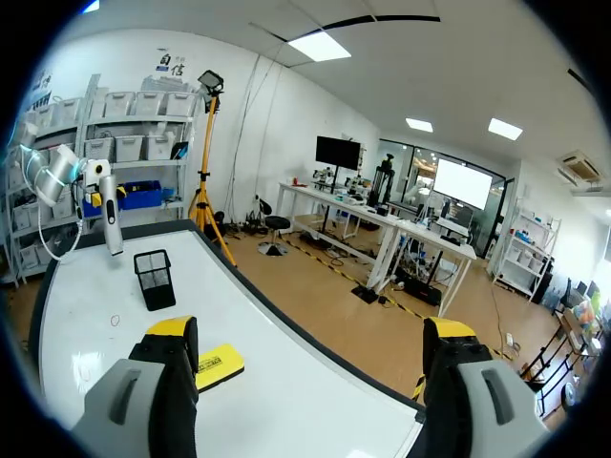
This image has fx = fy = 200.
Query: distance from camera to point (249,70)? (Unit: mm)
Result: 2015 millimetres
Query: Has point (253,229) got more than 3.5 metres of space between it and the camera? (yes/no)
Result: No
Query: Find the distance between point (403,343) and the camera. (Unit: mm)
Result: 1268 millimetres
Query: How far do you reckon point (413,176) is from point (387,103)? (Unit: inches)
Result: 97.4 inches
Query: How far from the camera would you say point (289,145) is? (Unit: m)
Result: 3.082 metres
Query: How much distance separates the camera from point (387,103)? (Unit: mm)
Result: 3194 millimetres
